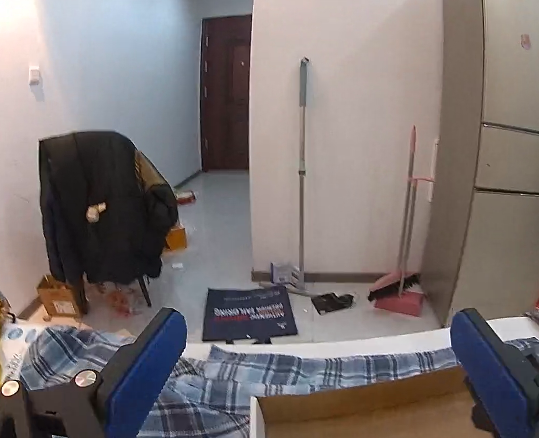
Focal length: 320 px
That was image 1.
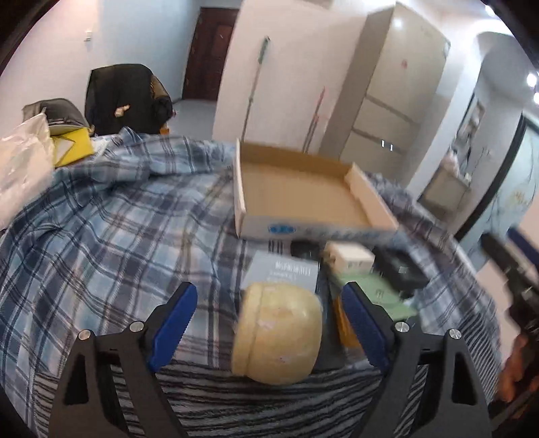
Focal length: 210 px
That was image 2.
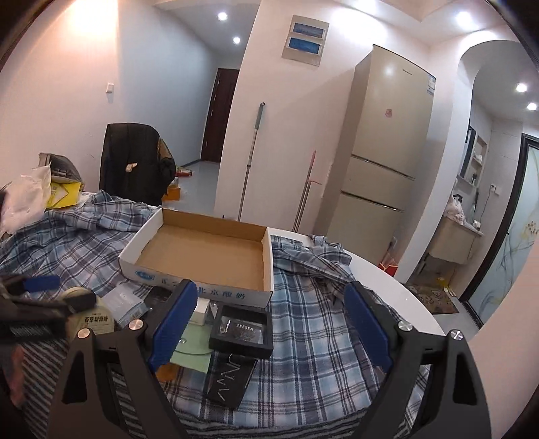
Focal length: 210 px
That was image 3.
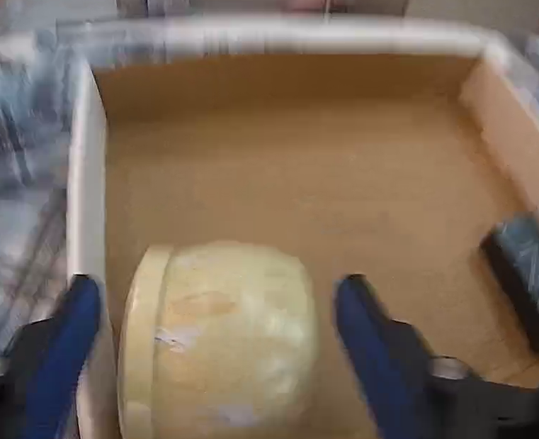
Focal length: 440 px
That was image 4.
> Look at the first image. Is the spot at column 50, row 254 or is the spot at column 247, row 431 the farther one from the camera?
spot at column 50, row 254
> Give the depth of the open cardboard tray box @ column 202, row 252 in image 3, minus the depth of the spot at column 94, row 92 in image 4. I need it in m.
0.19
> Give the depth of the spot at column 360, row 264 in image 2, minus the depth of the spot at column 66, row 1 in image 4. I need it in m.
-1.31
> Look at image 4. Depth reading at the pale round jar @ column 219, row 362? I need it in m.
0.10
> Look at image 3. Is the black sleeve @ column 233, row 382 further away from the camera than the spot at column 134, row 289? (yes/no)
no
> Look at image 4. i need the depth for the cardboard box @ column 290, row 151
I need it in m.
0.22
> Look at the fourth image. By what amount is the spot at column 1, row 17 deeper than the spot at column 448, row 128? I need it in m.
1.18
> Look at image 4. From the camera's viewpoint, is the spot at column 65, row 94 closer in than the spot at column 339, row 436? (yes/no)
no
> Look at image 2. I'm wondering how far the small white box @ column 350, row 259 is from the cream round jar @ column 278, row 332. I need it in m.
0.14
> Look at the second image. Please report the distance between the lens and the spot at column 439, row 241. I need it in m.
0.32
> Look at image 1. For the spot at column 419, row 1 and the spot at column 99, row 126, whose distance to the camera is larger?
spot at column 99, row 126
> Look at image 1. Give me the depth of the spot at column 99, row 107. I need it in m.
2.04
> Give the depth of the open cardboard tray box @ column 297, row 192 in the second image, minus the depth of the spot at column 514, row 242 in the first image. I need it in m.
-0.70
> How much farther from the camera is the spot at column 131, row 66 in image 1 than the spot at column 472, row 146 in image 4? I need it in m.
2.12
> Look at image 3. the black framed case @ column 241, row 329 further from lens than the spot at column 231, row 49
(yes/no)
no
